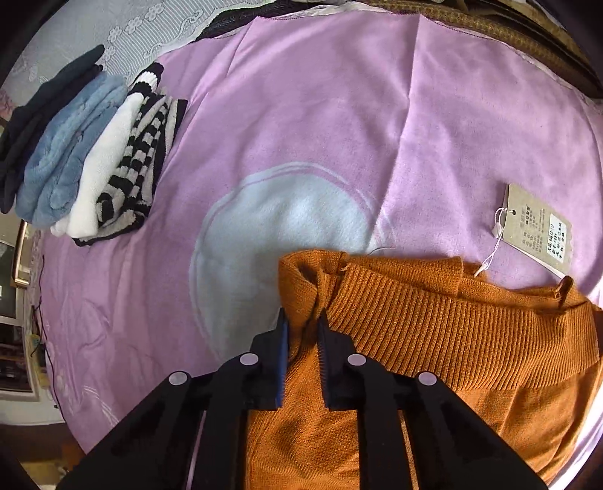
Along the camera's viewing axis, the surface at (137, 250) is 20.6 cm out.
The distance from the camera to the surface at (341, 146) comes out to 16.7 cm.
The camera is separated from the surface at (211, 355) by 15.9 cm.
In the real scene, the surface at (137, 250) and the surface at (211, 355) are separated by 14.5 cm, point to point.
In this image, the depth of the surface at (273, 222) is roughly 16.7 cm.
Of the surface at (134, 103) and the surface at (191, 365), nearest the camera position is the surface at (191, 365).
